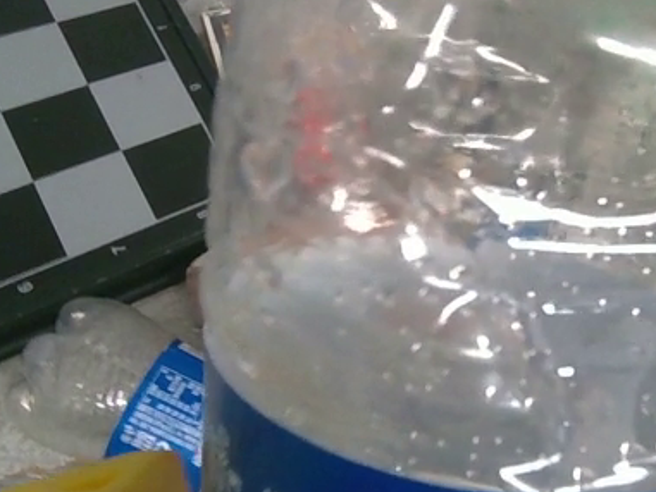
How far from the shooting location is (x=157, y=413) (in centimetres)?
27.6

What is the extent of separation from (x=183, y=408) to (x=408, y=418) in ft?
0.750

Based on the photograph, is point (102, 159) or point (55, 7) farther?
point (55, 7)

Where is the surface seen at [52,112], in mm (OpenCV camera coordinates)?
(-128, -63, 335)

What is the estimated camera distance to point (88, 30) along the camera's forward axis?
354 millimetres

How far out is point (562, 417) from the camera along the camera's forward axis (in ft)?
0.203

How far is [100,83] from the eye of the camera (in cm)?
34.4

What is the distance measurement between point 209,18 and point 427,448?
0.374 metres

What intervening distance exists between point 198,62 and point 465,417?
322 mm

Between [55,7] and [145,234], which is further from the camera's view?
[55,7]

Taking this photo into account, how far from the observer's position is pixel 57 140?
33.0 centimetres

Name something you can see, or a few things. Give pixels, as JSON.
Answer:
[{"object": "clear plastic bottle", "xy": [519, 164]}]

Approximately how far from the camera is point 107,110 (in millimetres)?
339

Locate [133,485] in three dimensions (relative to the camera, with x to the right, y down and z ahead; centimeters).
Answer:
(-2.2, 2.8, 8.3)

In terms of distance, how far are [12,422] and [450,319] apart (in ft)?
0.888

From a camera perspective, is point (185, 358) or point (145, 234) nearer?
point (185, 358)

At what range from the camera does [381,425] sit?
0.062 m

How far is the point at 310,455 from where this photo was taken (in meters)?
0.063
